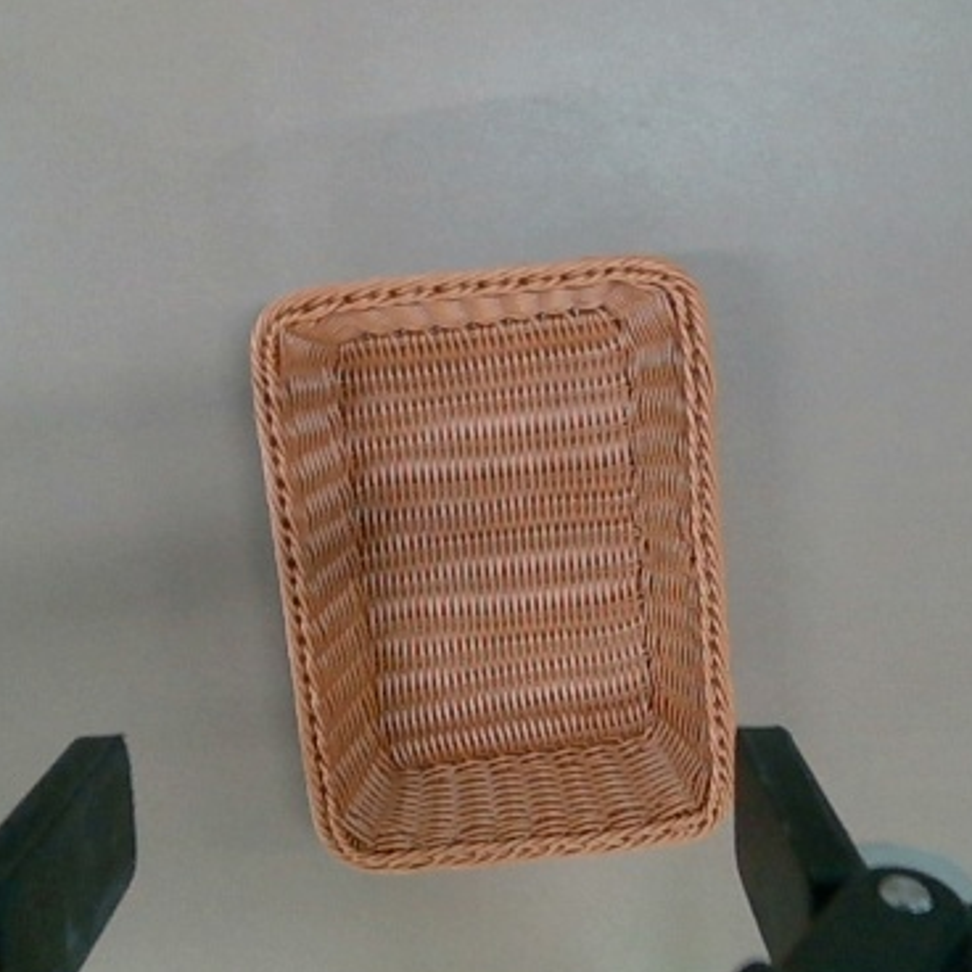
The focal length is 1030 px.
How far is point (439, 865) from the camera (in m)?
0.587
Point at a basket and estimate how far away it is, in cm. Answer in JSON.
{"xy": [487, 445], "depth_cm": 60.0}
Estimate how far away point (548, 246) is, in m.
0.586
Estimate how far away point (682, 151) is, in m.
0.577
